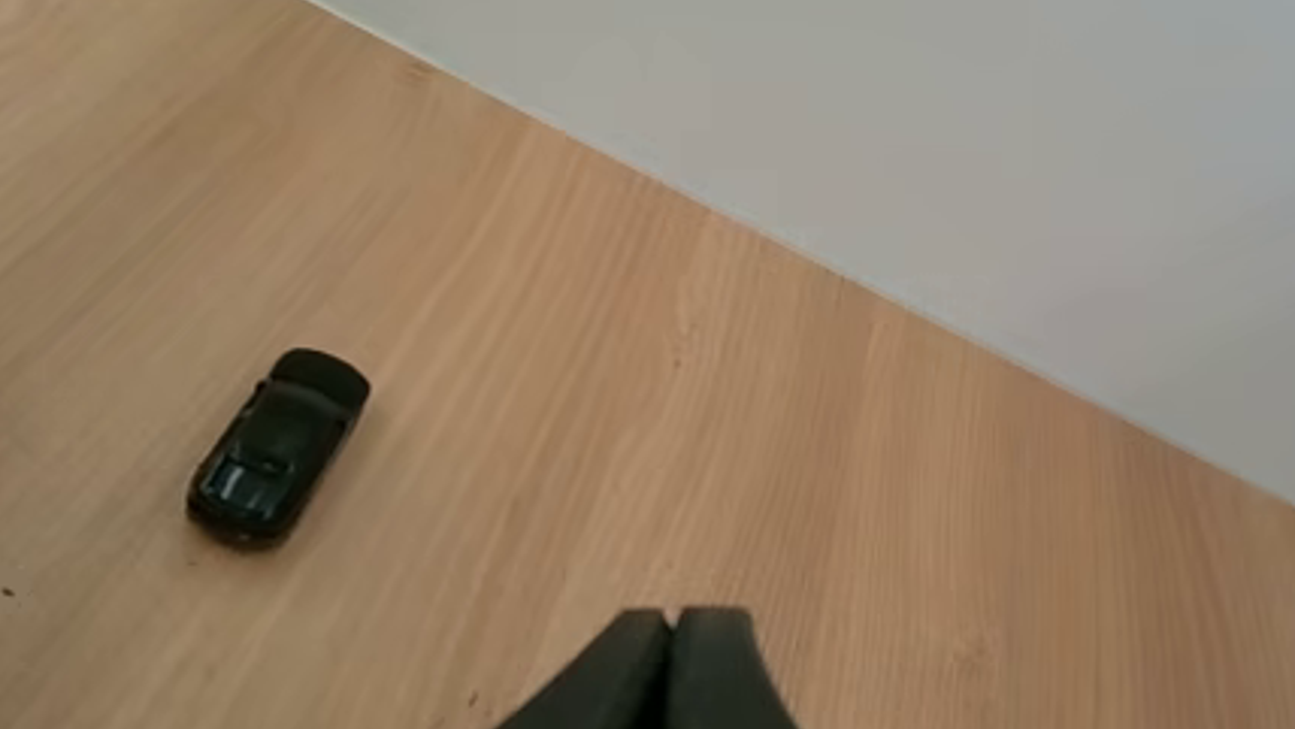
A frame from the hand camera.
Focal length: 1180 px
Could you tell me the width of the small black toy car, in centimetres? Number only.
2.7
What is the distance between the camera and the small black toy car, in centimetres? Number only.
30.3
